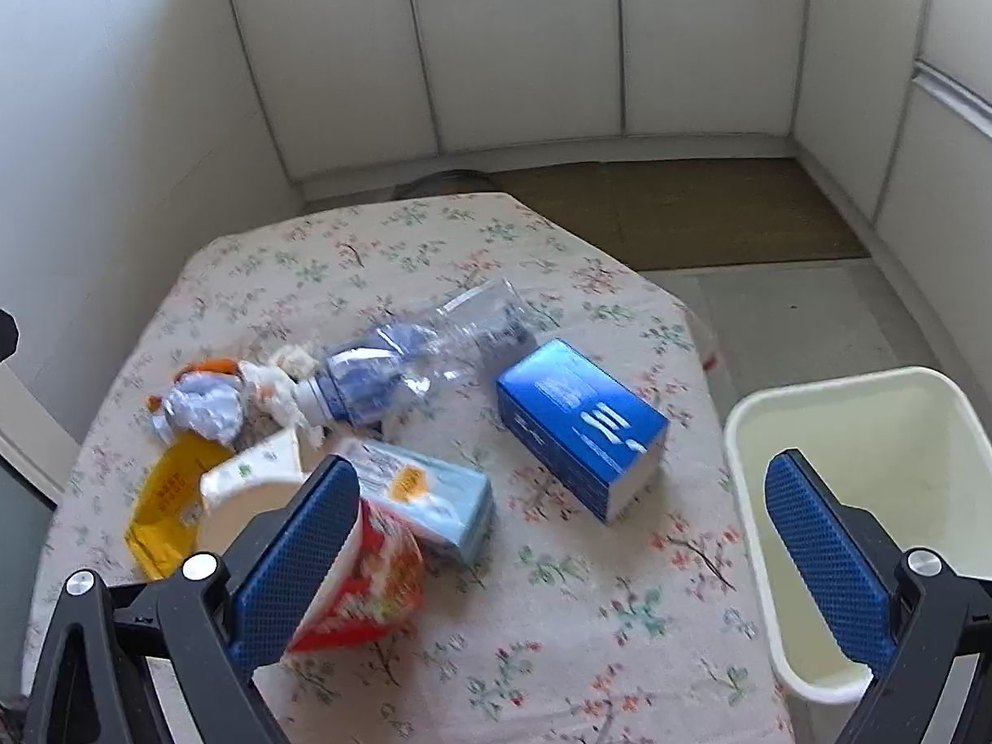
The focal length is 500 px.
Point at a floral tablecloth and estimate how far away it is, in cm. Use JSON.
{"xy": [574, 676], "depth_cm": 22.0}
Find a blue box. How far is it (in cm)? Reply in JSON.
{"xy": [586, 426], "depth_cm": 29.1}
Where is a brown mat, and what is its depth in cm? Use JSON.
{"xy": [678, 215], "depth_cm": 94.6}
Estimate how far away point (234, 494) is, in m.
0.195
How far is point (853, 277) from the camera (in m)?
0.795
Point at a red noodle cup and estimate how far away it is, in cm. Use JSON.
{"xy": [367, 588], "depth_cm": 19.3}
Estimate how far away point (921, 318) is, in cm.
67.2
